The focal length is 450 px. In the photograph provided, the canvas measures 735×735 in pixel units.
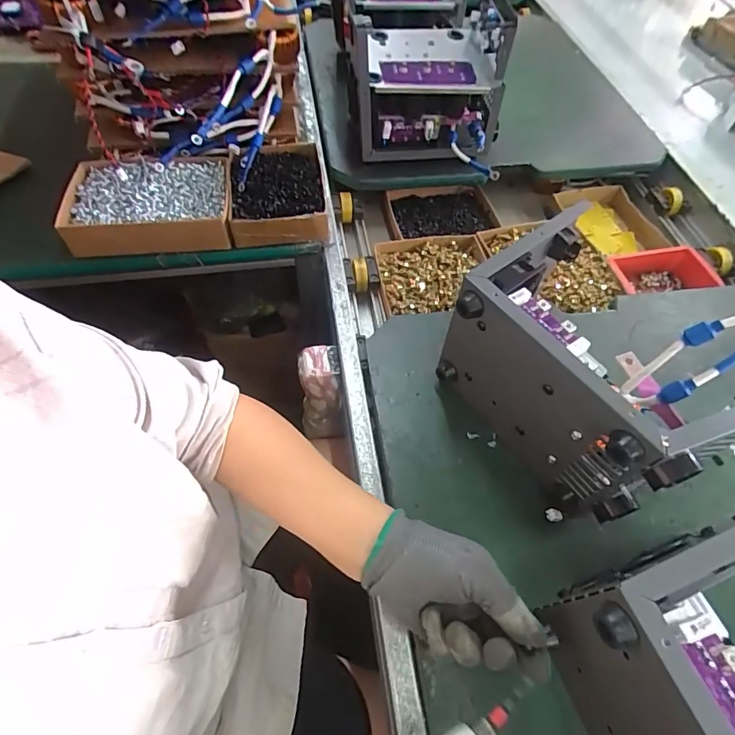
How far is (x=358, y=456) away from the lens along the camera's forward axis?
1.526 ft

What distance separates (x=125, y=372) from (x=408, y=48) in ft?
2.07

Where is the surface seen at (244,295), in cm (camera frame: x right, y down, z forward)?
(-25.0, -14.6, 91.8)

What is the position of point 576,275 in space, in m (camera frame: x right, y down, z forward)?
(0.303, -0.133, 0.657)

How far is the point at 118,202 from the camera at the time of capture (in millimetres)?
611

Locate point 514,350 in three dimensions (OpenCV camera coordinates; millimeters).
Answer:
(127, -15, 392)

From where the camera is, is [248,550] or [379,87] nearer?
[248,550]

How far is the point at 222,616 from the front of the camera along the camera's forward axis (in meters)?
0.39

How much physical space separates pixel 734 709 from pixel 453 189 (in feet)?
2.42

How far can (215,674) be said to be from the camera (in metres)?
0.36

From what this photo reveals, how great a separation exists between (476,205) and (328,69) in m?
0.43

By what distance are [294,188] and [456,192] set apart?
0.30m

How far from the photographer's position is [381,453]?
0.46 meters

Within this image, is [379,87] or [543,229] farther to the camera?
[379,87]

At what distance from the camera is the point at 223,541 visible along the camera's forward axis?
445 mm

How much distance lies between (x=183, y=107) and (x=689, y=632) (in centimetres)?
76.6

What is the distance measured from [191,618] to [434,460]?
0.26 metres

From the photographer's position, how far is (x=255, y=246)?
0.62 m

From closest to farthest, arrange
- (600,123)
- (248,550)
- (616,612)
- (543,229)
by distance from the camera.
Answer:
(616,612), (543,229), (248,550), (600,123)

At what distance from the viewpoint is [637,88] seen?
39.04 inches

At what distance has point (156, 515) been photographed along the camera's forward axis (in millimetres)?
311

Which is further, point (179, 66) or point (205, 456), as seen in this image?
point (179, 66)

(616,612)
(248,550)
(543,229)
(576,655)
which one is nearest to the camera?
(616,612)
